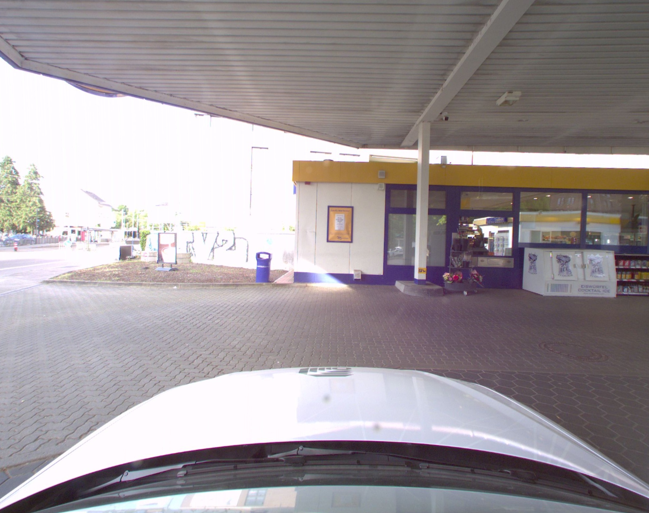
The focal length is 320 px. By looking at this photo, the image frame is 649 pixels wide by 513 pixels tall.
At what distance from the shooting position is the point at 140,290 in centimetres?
927

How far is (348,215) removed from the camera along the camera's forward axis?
9348 mm

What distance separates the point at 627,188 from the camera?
355 inches

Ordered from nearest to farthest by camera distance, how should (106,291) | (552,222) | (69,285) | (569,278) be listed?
(569,278), (106,291), (69,285), (552,222)

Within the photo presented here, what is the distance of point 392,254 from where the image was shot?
30.9ft

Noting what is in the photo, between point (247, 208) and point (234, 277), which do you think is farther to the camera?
point (247, 208)

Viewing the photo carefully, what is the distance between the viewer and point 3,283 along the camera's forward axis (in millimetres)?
11564

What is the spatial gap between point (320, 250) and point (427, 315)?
3944 mm

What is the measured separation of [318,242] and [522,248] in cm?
589

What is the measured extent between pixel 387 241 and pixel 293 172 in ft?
11.2

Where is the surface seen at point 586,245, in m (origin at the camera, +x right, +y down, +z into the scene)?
(7.50, -0.33, 9.25)

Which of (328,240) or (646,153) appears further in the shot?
(646,153)

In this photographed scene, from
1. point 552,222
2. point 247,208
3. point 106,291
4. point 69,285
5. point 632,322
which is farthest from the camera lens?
point 247,208

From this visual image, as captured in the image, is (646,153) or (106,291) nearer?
(106,291)

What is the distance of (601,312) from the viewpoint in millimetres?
6799

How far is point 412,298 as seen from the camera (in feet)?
25.0

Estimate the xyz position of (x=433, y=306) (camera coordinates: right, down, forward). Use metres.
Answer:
(2.33, 1.03, 6.91)

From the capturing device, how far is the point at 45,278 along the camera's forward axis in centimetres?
1257

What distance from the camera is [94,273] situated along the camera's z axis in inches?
483

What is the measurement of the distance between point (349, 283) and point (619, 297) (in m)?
6.87

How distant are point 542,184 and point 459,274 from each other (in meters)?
3.41

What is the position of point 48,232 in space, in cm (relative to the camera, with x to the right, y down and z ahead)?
(-5736, -509, 6596)

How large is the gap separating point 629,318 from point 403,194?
5.58 meters
